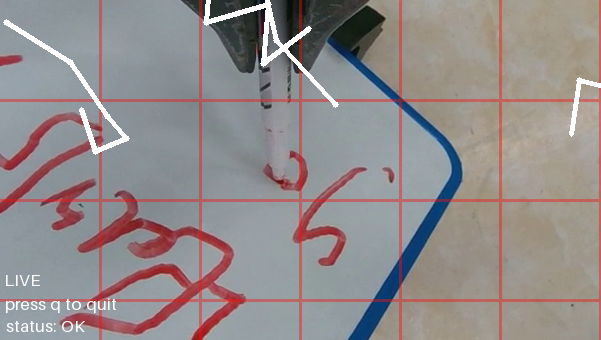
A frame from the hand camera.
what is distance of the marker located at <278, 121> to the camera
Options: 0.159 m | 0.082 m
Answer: 0.159 m
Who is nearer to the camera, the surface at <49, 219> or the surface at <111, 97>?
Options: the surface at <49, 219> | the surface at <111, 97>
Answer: the surface at <49, 219>
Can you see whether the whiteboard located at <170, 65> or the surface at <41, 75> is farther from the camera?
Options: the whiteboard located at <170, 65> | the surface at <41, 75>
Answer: the whiteboard located at <170, 65>
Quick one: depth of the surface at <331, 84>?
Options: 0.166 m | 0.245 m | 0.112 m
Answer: 0.245 m
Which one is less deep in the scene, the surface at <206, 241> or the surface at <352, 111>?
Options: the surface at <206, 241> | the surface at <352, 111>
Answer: the surface at <206, 241>
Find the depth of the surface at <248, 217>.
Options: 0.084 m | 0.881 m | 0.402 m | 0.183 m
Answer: 0.183 m
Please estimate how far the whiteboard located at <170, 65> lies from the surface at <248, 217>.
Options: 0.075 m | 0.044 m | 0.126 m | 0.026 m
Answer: 0.075 m
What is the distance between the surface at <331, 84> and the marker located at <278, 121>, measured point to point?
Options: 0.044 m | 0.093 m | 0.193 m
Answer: 0.093 m
